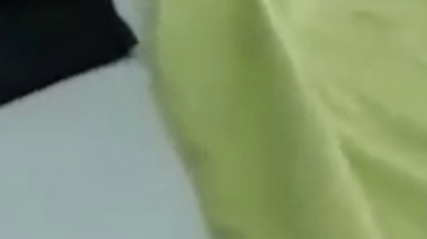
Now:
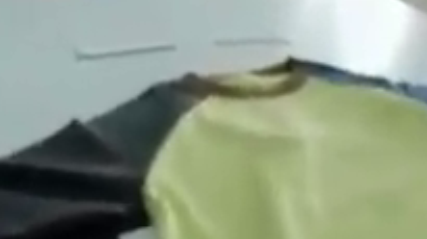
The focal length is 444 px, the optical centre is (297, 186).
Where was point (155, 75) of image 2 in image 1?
out of view
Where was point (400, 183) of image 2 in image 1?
[408, 26]
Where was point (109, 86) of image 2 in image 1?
out of view
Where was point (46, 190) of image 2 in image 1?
out of view
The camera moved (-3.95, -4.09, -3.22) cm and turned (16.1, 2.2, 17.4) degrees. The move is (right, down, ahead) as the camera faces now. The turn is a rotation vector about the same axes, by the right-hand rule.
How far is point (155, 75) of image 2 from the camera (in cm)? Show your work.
Match in image 1: out of view, so can't triangulate
Estimated depth ~ 45.7 cm
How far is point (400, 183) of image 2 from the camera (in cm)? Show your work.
Match in image 1: (408, 26)
Lens distortion: too large to triangulate
Estimated depth ~ 33.5 cm
